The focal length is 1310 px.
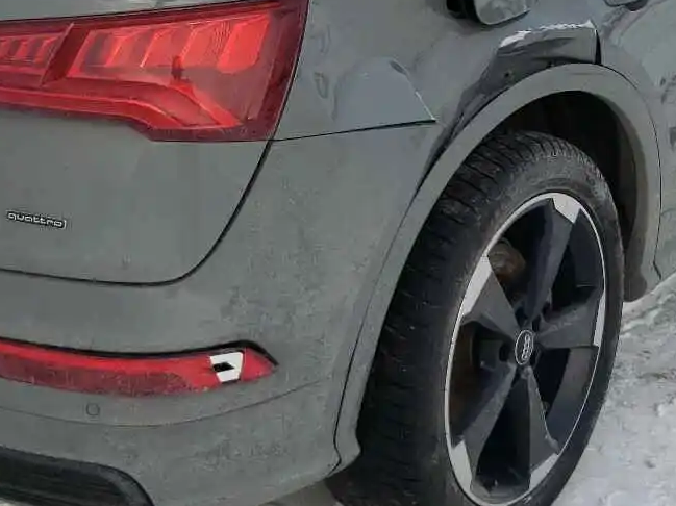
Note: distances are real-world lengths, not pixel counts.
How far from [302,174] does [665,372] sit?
66.1 inches

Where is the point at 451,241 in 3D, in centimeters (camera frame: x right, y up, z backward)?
(20, 2, -234)

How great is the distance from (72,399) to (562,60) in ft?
3.86

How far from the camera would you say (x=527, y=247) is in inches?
104

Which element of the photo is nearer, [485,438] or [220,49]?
[220,49]

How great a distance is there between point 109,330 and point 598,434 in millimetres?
1532

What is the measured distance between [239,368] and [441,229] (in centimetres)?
49

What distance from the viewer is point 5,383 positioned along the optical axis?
2.03 meters

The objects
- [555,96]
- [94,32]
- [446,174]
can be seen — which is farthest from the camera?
[555,96]

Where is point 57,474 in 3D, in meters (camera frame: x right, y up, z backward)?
(-0.44, -0.34, -2.07)

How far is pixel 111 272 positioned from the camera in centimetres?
195

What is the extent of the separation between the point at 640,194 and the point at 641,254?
16 centimetres

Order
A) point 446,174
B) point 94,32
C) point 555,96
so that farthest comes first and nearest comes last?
point 555,96
point 446,174
point 94,32

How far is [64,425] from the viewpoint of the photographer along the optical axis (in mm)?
2030

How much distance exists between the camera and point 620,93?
9.04 feet

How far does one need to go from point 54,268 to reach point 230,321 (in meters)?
0.28

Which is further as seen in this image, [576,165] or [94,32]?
[576,165]

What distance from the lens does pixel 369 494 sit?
2.51m

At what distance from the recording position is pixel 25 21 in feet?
6.23

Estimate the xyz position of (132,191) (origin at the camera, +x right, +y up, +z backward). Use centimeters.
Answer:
(-30, 9, -192)

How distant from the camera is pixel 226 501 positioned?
7.16 ft

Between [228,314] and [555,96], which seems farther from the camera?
[555,96]

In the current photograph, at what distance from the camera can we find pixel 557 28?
250 cm
